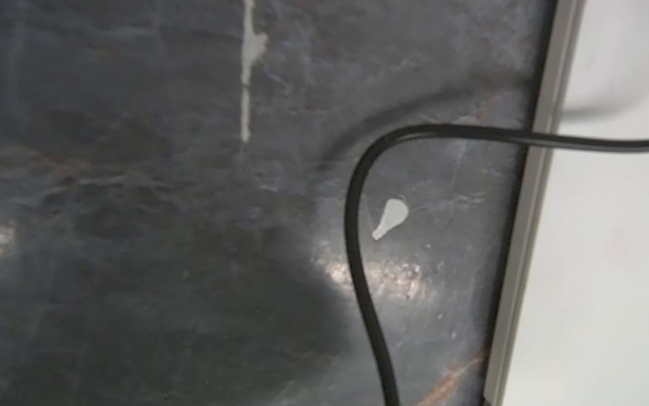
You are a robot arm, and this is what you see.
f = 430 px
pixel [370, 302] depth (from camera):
4 in
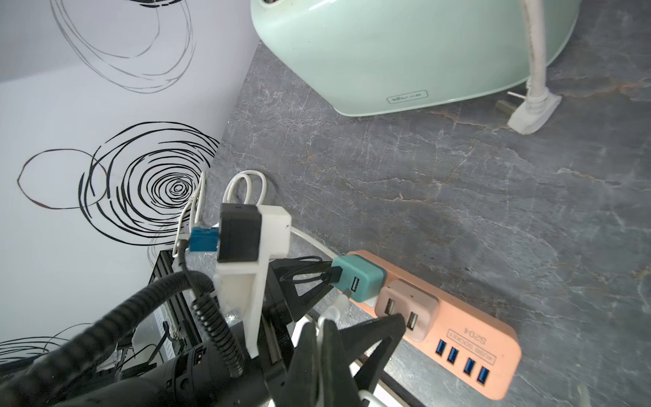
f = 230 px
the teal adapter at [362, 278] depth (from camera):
8 in
